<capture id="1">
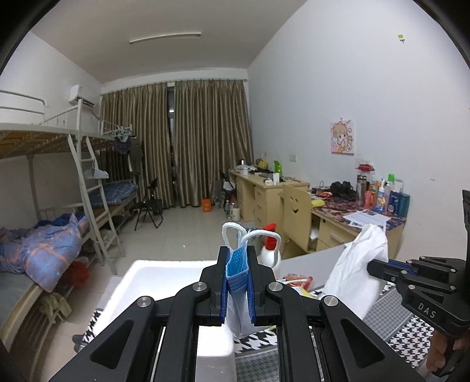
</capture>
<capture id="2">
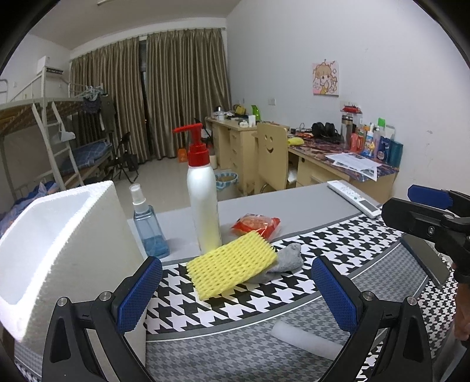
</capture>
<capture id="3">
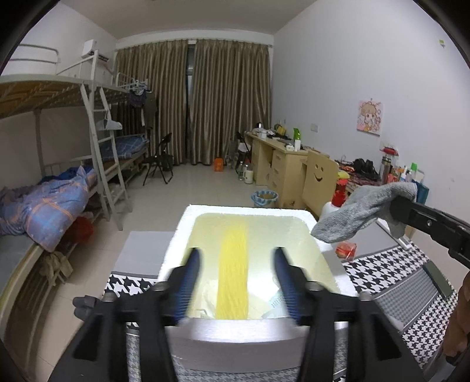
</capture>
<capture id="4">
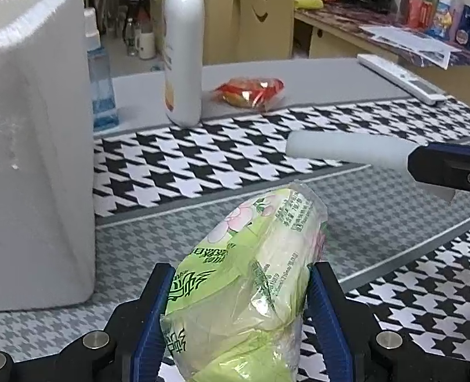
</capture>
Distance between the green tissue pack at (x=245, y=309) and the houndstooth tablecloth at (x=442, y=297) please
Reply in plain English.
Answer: ~0.20 m
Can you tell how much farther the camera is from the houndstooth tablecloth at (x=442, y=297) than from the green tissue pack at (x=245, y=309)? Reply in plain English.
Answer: 0.13 m behind.
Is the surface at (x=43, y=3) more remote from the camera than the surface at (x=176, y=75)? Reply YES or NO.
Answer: NO
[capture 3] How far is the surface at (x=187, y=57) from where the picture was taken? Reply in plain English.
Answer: 2.64 m.
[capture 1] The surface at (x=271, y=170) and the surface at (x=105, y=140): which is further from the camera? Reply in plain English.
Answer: I'd go with the surface at (x=271, y=170).
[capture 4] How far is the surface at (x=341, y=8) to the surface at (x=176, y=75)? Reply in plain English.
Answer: I'd say 1.02 m.
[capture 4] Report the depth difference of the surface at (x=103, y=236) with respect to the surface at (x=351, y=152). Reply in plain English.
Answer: 0.06 m behind.
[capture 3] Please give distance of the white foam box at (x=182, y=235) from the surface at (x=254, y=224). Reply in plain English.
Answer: I'd say 0.10 m.
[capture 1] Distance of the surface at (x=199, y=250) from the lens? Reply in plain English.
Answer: Looks like 2.05 m.
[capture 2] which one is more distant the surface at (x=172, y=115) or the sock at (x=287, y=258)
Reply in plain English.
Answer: Probably the surface at (x=172, y=115).
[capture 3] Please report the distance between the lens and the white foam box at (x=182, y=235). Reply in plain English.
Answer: Roughly 0.18 m from the viewpoint.
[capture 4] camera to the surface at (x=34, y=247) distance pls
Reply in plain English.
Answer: I'd say 0.16 m.
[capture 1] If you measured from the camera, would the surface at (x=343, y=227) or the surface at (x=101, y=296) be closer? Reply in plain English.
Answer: The surface at (x=343, y=227) is the nearer one.
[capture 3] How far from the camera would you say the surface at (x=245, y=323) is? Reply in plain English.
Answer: I'd estimate 0.10 m.
